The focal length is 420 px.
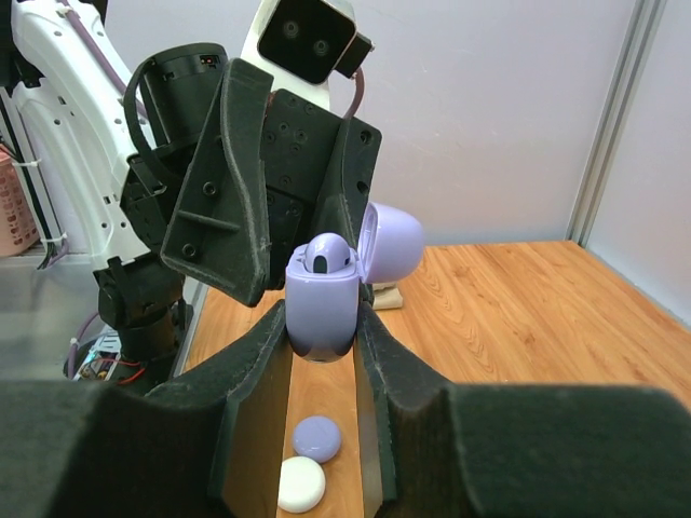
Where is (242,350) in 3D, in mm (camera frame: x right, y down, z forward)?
(-23, 22, 98)

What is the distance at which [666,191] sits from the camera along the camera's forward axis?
0.669m

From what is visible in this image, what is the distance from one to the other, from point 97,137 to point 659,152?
799mm

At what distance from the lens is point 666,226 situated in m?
0.673

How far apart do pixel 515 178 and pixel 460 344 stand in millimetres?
405

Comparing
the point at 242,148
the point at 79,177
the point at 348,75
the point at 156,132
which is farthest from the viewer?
the point at 79,177

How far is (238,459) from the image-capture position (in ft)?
0.219

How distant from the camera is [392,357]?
0.306 feet

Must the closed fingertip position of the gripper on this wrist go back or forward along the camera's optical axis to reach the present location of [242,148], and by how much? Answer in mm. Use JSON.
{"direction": "forward", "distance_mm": 27}

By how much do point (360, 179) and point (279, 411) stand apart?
0.134m

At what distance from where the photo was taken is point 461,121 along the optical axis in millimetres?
750

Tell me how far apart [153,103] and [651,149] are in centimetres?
76.8

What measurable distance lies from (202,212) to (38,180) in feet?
2.223

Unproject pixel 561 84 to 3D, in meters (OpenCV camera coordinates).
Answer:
(0.389, -0.304, 0.736)

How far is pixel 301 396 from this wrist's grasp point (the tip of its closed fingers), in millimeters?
372

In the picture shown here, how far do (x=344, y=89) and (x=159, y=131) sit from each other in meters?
0.468

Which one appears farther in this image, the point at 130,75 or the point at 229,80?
the point at 130,75

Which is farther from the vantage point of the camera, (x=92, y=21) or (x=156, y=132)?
(x=92, y=21)

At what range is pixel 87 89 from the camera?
0.344 meters

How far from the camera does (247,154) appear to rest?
6.90 inches

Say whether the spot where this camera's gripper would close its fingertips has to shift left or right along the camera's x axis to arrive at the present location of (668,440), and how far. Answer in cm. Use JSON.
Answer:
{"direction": "right", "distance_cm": 3.1}

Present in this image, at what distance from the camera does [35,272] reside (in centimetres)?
71.9

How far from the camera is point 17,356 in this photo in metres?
0.537

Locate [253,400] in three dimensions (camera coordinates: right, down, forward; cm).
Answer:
(-1.6, 2.7, 7.7)

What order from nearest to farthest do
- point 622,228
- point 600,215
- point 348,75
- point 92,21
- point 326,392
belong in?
1. point 348,75
2. point 92,21
3. point 326,392
4. point 622,228
5. point 600,215

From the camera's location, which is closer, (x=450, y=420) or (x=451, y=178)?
(x=450, y=420)

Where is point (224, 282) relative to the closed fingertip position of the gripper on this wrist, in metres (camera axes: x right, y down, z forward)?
(-0.039, -0.010, 0.013)
